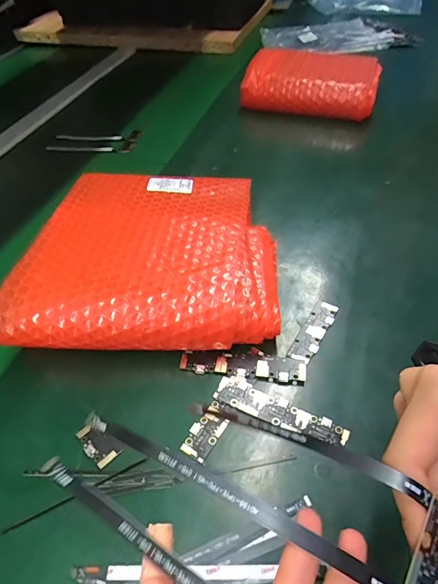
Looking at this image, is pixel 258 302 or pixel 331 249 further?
pixel 331 249

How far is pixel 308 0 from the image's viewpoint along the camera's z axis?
2.799 feet

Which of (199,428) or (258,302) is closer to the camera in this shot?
(199,428)

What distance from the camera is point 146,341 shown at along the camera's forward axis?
32.8 cm

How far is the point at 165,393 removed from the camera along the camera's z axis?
330mm

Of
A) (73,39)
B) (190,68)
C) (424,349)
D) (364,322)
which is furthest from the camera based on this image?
(73,39)

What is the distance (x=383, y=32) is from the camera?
0.683 m

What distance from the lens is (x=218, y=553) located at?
25.1cm

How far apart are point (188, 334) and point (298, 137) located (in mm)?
420

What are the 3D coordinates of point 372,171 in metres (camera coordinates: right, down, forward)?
(0.206, -0.162, 0.520)

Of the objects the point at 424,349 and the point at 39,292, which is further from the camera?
the point at 39,292

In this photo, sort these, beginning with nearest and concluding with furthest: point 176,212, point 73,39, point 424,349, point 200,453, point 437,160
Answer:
point 424,349 < point 200,453 < point 176,212 < point 437,160 < point 73,39

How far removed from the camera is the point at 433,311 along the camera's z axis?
0.367 metres

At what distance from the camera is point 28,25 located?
948 millimetres

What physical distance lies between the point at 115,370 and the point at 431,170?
452 millimetres

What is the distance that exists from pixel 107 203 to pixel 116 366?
0.585 feet

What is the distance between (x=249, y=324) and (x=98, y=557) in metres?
0.197

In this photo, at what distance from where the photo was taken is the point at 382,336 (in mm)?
357

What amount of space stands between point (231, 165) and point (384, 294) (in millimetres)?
293

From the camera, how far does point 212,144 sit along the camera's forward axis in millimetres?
559

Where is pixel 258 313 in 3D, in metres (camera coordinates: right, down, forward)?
(0.034, 0.018, 0.335)

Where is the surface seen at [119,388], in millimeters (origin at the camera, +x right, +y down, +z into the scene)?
(-85, 83, 332)

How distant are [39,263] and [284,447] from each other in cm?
26.2
